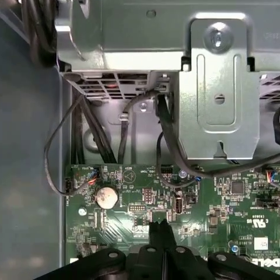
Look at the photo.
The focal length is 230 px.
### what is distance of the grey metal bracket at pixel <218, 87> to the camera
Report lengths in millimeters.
136 millimeters or so.

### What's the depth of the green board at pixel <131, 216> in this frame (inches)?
Estimated at 8.5 inches.

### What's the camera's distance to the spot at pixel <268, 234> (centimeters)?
Roughly 21.4 centimeters.

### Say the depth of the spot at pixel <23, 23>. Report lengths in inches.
Its depth is about 5.3 inches.

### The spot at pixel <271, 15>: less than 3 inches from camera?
nope

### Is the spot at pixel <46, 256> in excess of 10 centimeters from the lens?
yep

